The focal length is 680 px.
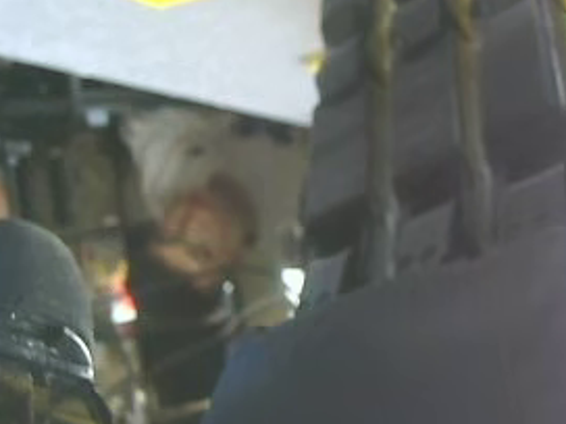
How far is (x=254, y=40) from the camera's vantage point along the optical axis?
0.36 metres

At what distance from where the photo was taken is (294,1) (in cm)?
31.3

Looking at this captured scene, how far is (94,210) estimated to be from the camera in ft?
5.42

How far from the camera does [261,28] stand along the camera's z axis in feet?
1.13

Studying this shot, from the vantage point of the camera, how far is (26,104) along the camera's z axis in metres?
0.99
